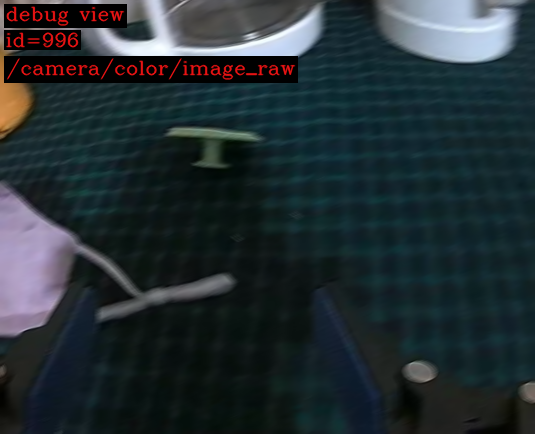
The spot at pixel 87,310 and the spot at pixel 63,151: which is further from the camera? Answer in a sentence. The spot at pixel 63,151 is further away.
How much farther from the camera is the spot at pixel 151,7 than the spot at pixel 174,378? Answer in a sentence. The spot at pixel 151,7 is 0.096 metres farther back.
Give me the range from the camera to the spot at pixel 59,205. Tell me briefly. 0.264 metres from the camera.
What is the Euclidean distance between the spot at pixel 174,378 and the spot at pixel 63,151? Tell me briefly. Around 0.209 metres, point to point.
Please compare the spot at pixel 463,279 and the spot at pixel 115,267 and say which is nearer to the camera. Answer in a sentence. That would be the spot at pixel 463,279.
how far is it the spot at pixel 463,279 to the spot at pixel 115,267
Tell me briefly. Somewhere around 0.188 metres.
